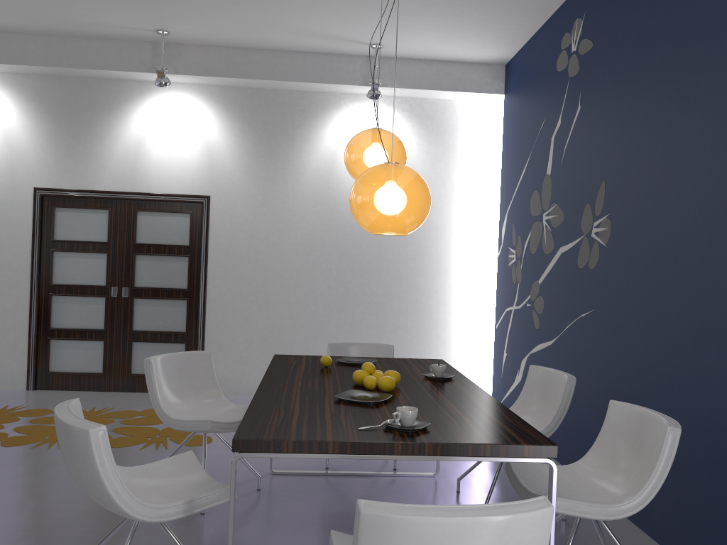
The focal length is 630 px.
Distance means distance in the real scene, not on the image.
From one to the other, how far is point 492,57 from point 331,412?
4.75m

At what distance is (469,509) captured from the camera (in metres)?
1.51

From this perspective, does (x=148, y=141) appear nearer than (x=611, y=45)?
No

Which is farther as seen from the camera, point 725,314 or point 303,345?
point 303,345

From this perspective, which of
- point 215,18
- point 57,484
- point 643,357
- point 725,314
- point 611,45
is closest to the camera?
point 725,314

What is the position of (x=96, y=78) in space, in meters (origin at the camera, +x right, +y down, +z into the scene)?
(-2.72, -1.98, 6.41)

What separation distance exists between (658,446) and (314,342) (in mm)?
4409

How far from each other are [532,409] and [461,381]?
73 cm

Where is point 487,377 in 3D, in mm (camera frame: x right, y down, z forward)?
(1325, 1127, 6732)

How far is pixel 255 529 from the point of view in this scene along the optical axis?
10.7 feet

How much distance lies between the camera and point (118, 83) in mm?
6430

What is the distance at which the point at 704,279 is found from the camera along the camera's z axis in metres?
2.97

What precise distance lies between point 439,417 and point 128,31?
505 cm

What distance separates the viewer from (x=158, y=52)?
20.2 feet

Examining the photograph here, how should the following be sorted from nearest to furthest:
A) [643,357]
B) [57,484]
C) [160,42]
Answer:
[643,357] → [57,484] → [160,42]

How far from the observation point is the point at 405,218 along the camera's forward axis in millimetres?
2622

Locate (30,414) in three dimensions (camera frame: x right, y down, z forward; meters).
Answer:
(-2.87, 1.22, 5.43)

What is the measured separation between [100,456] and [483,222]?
5.19m

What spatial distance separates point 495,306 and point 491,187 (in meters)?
1.27

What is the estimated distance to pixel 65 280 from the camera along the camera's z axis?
644 centimetres

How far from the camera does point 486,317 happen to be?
6.73 m

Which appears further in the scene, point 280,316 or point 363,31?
point 280,316

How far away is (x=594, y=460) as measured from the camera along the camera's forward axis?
9.51 ft
